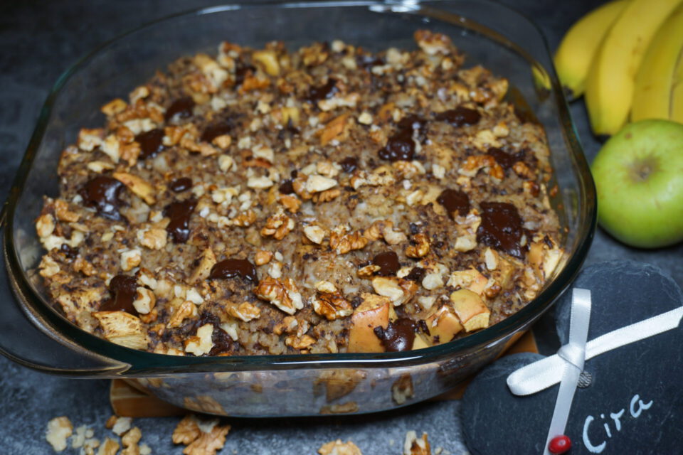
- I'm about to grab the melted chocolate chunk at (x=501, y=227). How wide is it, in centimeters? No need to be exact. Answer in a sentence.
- The real width of the melted chocolate chunk at (x=501, y=227) is roughly 2 cm.
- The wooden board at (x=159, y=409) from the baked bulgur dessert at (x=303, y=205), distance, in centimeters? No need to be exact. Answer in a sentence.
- Going straight from the wooden board at (x=159, y=409) to the baked bulgur dessert at (x=303, y=205) covers 11 cm.
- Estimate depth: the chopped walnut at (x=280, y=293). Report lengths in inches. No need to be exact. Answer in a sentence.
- The chopped walnut at (x=280, y=293) sits 16 in from the camera.
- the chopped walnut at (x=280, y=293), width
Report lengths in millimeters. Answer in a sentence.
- To fit around the chopped walnut at (x=280, y=293), the fingers should spread 12 mm.
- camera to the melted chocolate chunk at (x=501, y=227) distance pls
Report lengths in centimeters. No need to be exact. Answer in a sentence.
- Seen from the camera, the melted chocolate chunk at (x=501, y=227) lies at a depth of 44 cm.
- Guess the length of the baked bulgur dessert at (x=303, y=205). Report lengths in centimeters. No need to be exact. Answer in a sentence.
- Tip to tip, the baked bulgur dessert at (x=303, y=205) measures about 22 cm.
